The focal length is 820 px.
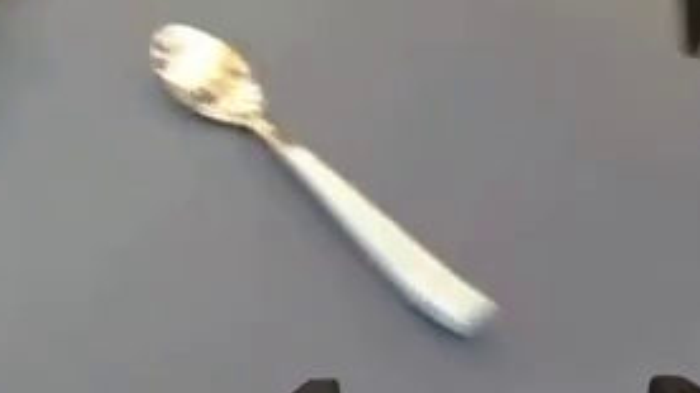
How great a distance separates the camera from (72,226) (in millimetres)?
267

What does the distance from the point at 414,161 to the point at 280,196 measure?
0.170 feet

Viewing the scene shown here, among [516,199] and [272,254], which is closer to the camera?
[272,254]

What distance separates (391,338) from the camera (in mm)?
247

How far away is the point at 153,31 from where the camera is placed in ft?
1.107

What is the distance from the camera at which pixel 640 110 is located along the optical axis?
0.334 metres

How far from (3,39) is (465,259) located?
19.2cm

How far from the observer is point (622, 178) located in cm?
30.6

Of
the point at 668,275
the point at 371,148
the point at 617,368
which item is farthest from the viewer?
the point at 371,148

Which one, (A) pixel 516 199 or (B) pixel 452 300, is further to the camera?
(A) pixel 516 199

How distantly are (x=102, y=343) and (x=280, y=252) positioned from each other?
6.1 centimetres

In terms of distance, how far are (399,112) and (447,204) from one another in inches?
1.89

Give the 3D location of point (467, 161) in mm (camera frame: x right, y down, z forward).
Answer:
(44, -12, 304)

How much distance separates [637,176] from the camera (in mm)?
307

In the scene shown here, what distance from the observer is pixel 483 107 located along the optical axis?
1.067ft

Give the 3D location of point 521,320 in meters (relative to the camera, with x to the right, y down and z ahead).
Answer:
(0.054, 0.039, 0.256)

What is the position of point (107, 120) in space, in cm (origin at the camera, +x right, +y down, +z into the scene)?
(-8.4, -2.6, 30.1)

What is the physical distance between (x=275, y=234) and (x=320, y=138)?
4.9cm

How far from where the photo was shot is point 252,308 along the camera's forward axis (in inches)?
9.87

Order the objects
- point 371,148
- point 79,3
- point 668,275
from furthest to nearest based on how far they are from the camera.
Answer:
1. point 79,3
2. point 371,148
3. point 668,275

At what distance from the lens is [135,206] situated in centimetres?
27.4

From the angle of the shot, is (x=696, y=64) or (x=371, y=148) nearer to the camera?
(x=371, y=148)

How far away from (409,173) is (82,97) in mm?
120
